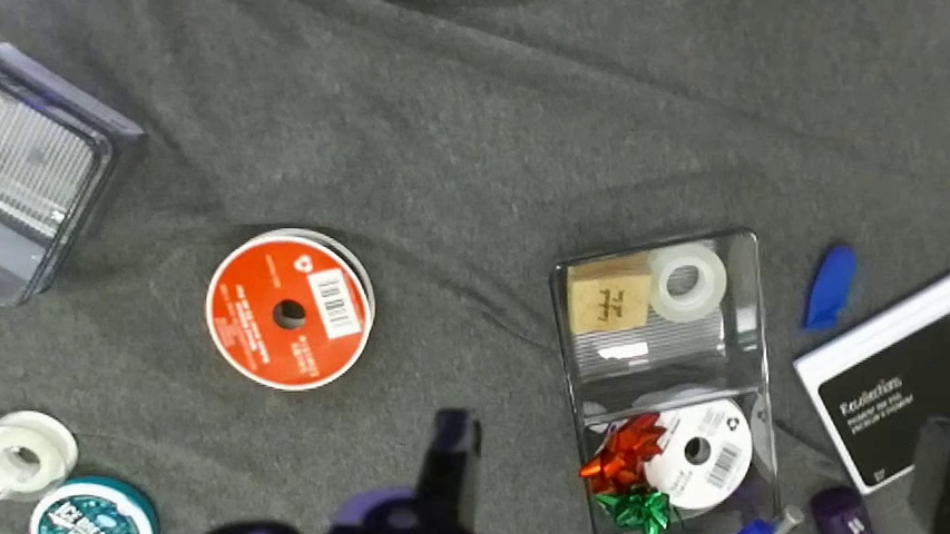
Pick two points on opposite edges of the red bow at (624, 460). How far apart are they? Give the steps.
Physical size ≈ 6.2 cm
Opposite edges: (597, 493), (655, 423)
Apparent size = √((655 − 597)² + (493 − 423)²) = 91 px
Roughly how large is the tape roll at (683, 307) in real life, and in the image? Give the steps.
Physical size ≈ 5.2 cm
Opposite edges: (686, 244), (690, 321)
Apparent size = √((690 − 686)² + (321 − 244)²) = 77 px
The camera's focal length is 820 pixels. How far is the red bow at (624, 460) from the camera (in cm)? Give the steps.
Distance = focal length × physical size / apparent size = 820 × 6.2 / 91 = 55.9 cm
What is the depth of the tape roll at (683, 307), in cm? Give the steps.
Distance = focal length × physical size / apparent size = 820 × 5.2 / 77 = 55.4 cm
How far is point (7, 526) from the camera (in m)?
0.571
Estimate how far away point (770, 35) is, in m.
0.507
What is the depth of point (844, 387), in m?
0.582
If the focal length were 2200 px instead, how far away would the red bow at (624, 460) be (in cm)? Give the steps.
Distance = focal length × physical size / apparent size = 2200 × 6.2 / 91 = 149.9 cm
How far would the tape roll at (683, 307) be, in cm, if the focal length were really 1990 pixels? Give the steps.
Distance = focal length × physical size / apparent size = 1990 × 5.2 / 77 = 134.4 cm
